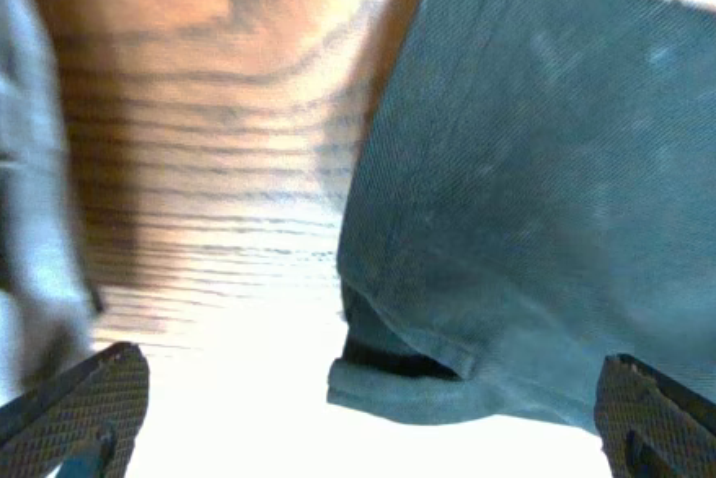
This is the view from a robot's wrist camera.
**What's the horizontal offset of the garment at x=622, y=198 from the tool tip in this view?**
7.4 cm right

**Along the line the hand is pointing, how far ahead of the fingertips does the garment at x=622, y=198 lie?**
6.9 cm

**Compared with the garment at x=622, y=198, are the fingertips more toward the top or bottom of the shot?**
bottom

